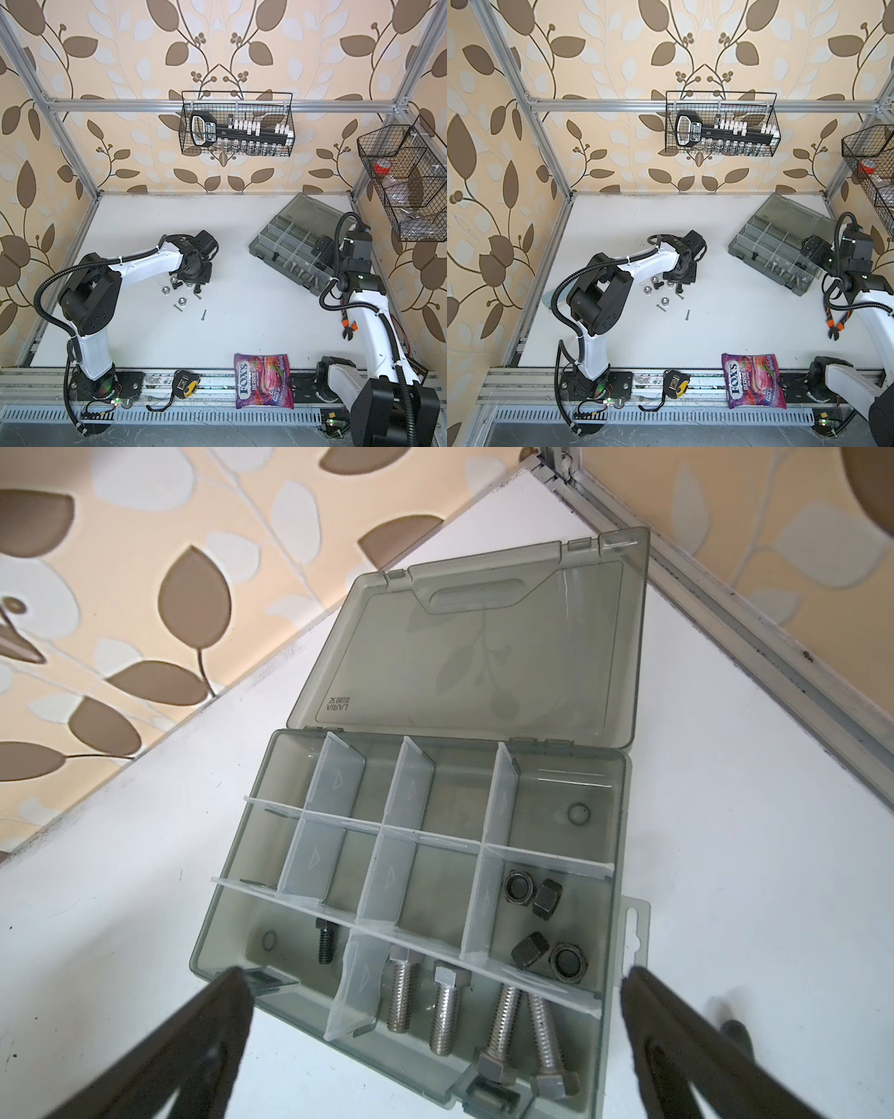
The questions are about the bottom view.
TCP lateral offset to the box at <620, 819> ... 10.5 cm right
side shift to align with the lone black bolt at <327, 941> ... 8.3 cm left
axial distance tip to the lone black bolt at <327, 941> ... 14.6 cm
